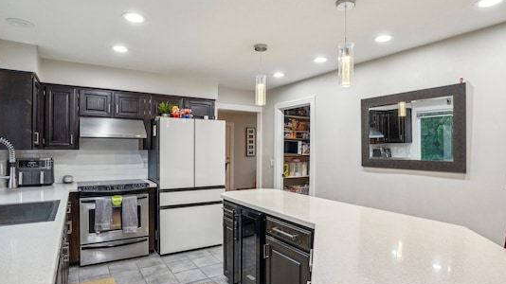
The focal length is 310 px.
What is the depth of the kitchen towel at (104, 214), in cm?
359.8
